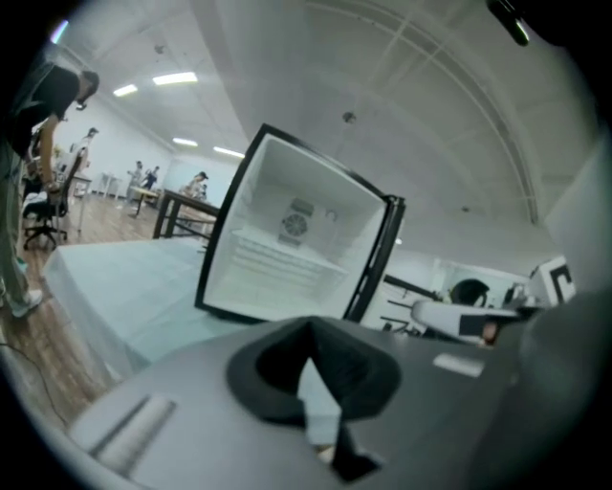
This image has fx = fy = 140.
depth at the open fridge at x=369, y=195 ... 37 centimeters
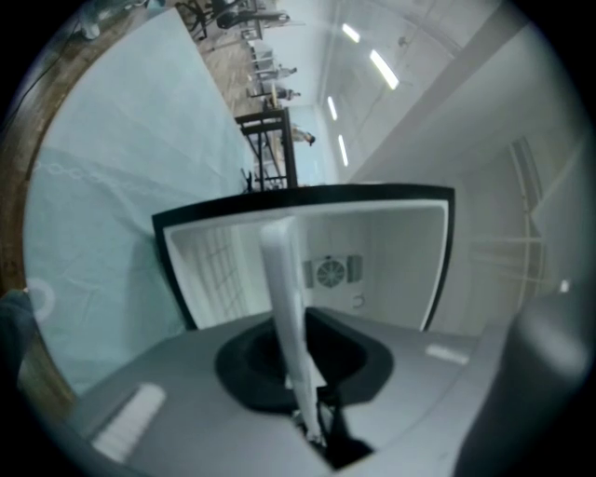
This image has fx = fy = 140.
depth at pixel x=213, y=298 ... 22 centimeters
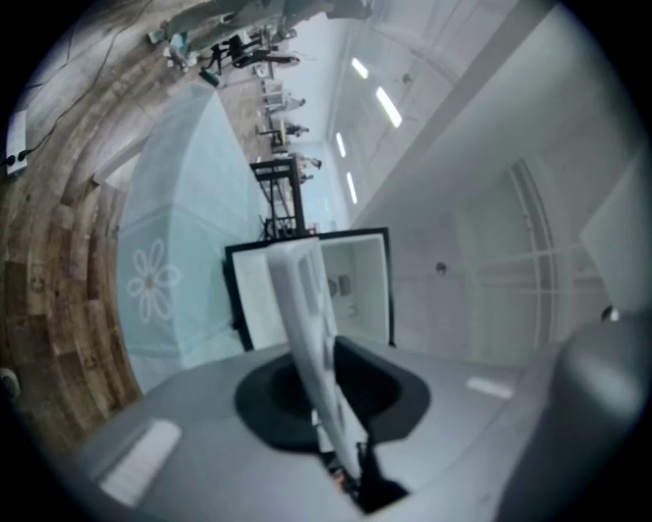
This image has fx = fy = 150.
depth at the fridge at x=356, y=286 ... 62 centimeters
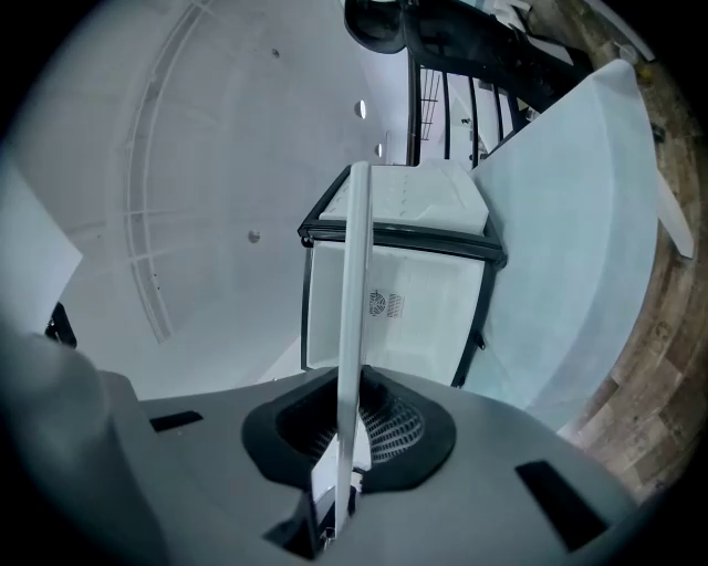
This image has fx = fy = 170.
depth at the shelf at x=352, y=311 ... 8 centimeters
